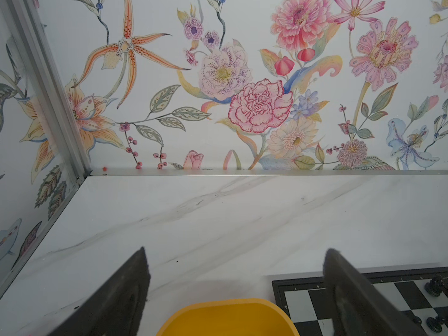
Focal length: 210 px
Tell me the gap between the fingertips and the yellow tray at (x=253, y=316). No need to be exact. roughly 23 centimeters
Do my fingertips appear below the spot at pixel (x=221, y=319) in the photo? no
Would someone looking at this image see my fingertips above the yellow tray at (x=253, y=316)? yes
